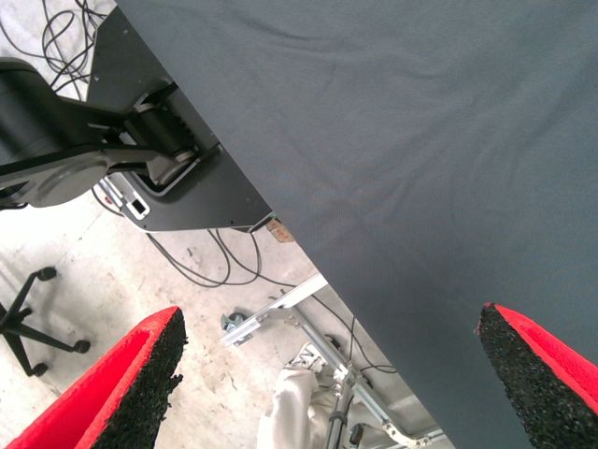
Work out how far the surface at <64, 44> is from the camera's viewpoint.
129.0 cm.

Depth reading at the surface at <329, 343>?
135.6 cm.

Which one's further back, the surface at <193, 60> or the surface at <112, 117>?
The surface at <112, 117>.

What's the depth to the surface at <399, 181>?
23.6 cm.

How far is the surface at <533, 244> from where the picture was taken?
22.8 cm.

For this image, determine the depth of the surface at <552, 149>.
20.8 cm.

